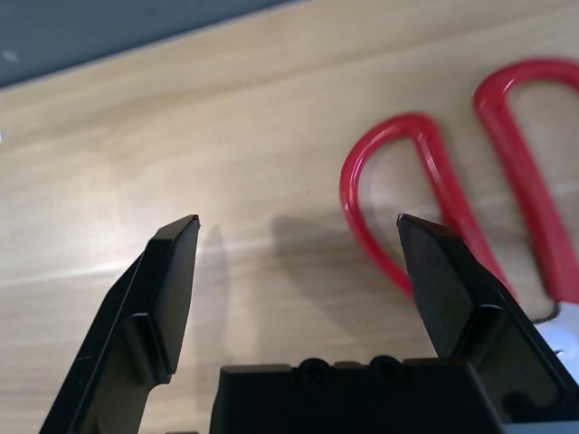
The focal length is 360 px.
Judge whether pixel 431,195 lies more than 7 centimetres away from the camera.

yes

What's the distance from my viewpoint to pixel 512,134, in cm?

approximately 14.2 centimetres

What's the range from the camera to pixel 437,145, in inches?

approximately 5.8 inches

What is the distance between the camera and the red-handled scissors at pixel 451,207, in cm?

approximately 14.7 centimetres

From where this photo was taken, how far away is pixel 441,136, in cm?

approximately 15.0 centimetres

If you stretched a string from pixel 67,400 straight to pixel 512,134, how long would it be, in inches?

approximately 6.5 inches

